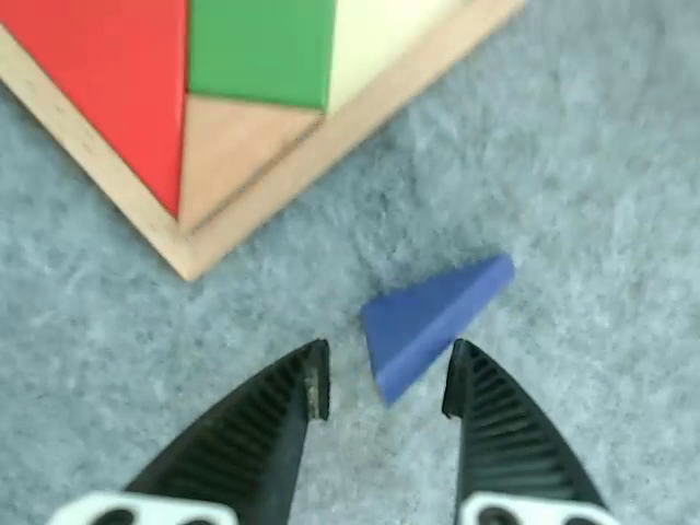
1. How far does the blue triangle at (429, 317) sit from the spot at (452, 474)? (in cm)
Measured in 3D, the distance from the spot at (452, 474) to the blue triangle at (429, 317) is 6.4 cm.
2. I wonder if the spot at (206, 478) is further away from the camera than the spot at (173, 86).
nope
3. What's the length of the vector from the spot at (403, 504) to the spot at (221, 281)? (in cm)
The 3D distance between the spot at (403, 504) and the spot at (221, 281) comes to 9.3 cm.
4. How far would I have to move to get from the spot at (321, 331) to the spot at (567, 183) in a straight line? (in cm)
In the real scene, the spot at (321, 331) and the spot at (567, 183) are separated by 8.6 cm, point to point.
